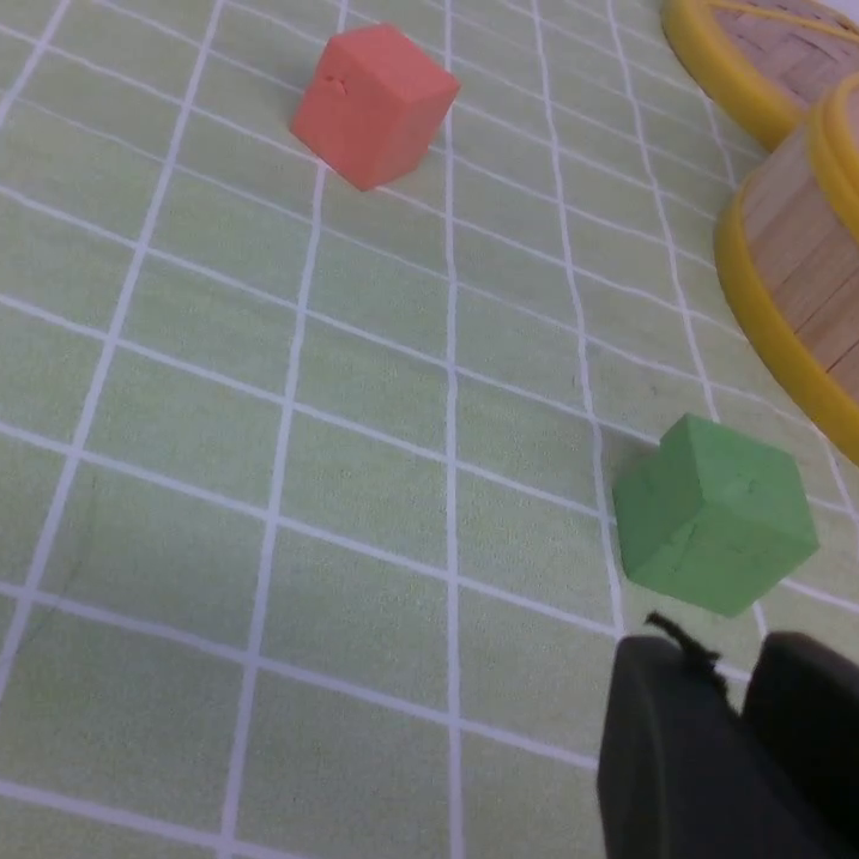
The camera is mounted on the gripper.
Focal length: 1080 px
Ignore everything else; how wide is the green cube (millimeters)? 54 mm
